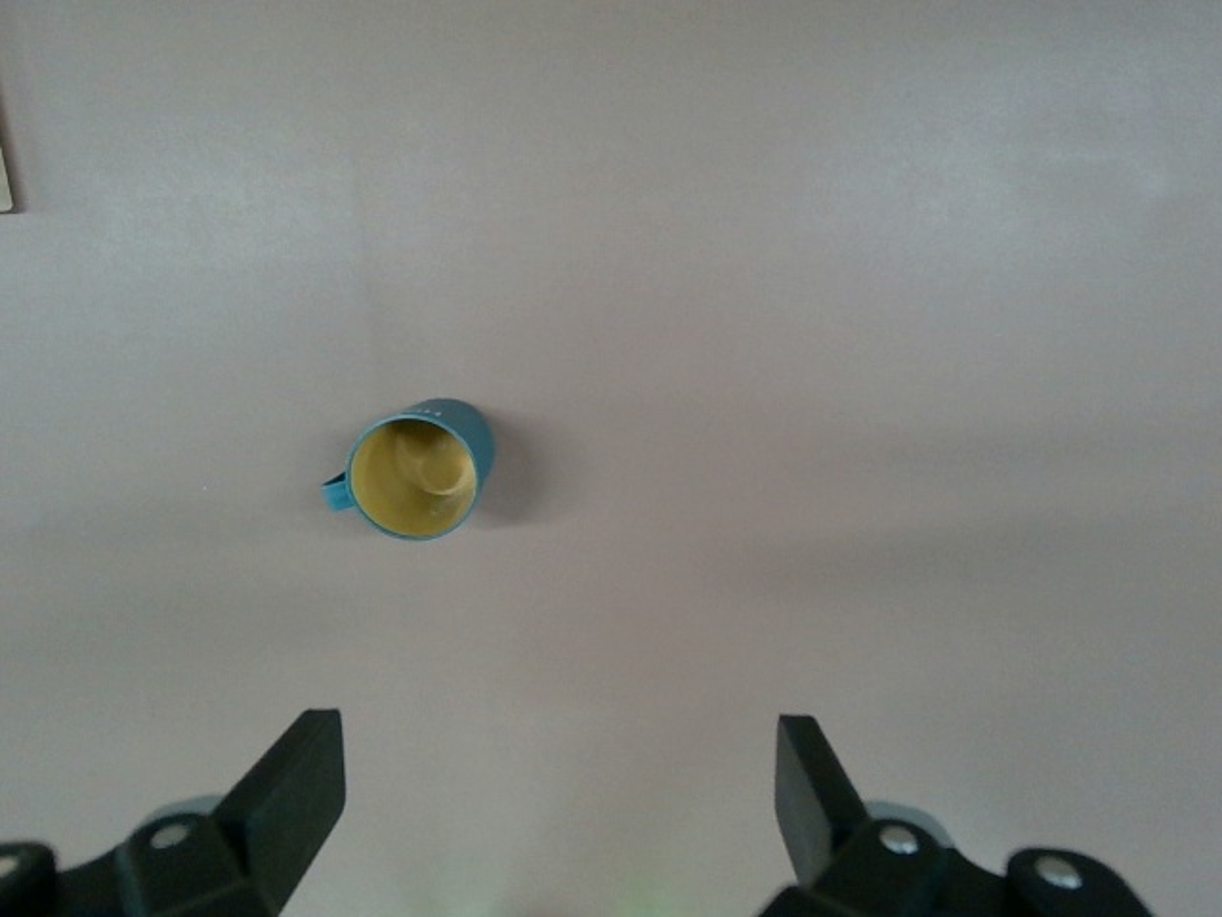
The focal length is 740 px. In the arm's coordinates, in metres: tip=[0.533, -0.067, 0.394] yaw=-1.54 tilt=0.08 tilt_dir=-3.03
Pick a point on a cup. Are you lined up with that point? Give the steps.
Cup: at (413, 476)
Spot straight below the gripper: (592, 438)
Error right in the picture ≈ -0.134 m
Error up in the picture ≈ -0.027 m
Picture right, in the arm's axes = (cos(yaw), sin(yaw)) = (cos(-1.54), sin(-1.54)) = (0.031, -1.000)
Picture up, in the arm's axes = (-sin(yaw), cos(yaw)) = (1.000, 0.031)
Move = error right × picture right + error up × picture up = -0.134 × (0.031, -1.000) + (-0.027) × (1.000, 0.031) = (-0.031, 0.133) m
New position = tip + move = (0.533, -0.067) + (-0.031, 0.133) = (0.502, 0.066) m
Distance to move = √((-0.031)² + 0.133²) = 0.137 m
Lined up (within 0.02 m)? 0.137 ≥ 0.02, so no
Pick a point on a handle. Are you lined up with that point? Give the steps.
Handle: at (337, 495)
Spot straight below the gripper: (592, 438)
Error right in the picture ≈ -0.164 m
Error up in the picture ≈ -0.022 m
Picture right, in the arm's axes = (cos(yaw), sin(yaw)) = (cos(-1.54), sin(-1.54)) = (0.031, -1.000)
Picture up, in the arm's axes = (-sin(yaw), cos(yaw)) = (1.000, 0.031)
Move = error right × picture right + error up × picture up = -0.164 × (0.031, -1.000) + (-0.022) × (1.000, 0.031) = (-0.027, 0.163) m
New position = tip + move = (0.533, -0.067) + (-0.027, 0.163) = (0.506, 0.096) m
Distance to move = √((-0.027)² + 0.163²) = 0.165 m
Lined up (within 0.02 m)? 0.165 ≥ 0.02, so no
